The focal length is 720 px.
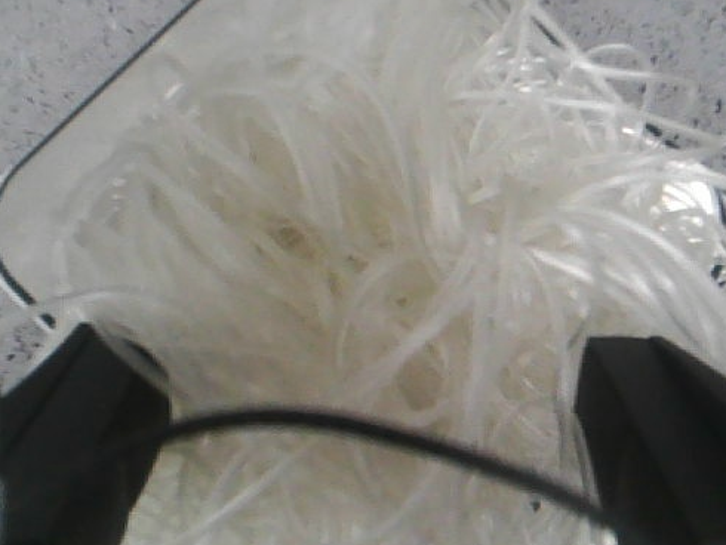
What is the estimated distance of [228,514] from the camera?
0.115 meters

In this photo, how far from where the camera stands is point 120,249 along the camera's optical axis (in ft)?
0.387

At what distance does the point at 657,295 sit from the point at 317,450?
0.072 meters

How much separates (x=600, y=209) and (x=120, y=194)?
0.089 metres

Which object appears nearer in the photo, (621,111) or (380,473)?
(380,473)

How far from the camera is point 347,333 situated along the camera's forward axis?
0.116 metres

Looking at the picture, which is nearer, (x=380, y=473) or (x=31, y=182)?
(x=380, y=473)

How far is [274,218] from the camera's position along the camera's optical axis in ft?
0.391

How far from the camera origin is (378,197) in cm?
12.2

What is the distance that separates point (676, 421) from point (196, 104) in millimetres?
91

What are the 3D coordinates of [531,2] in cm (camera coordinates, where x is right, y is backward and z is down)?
(5.0, -21.1, -8.1)

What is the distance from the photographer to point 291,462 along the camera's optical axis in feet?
0.371

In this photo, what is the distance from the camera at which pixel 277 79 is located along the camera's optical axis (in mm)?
127

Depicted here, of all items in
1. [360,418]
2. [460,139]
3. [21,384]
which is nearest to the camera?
[21,384]

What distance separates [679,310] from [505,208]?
42mm

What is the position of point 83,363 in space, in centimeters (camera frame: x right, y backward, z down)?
(-3.6, -9.7, 1.2)

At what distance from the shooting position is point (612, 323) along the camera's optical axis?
0.135 meters

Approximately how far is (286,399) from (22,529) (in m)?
0.046

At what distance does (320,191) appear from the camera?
120 mm

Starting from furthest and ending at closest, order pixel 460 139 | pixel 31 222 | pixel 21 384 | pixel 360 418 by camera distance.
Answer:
pixel 31 222, pixel 460 139, pixel 360 418, pixel 21 384

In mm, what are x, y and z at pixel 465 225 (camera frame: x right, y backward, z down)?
(18, -125, -8)

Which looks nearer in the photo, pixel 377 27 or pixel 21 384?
pixel 21 384

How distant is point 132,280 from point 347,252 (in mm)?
34
